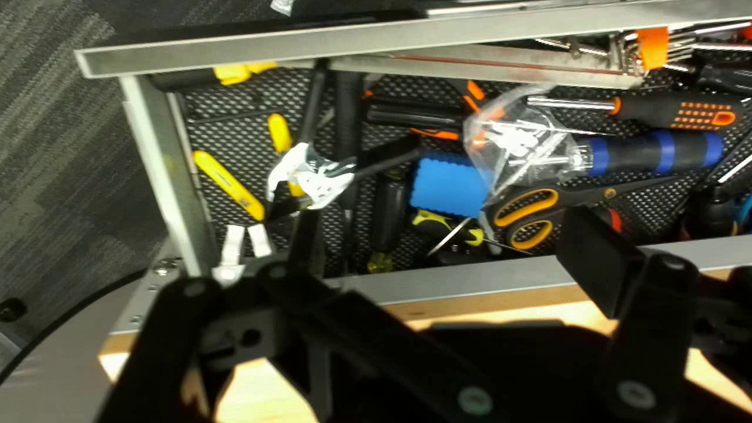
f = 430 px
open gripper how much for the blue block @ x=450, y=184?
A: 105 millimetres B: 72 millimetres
B
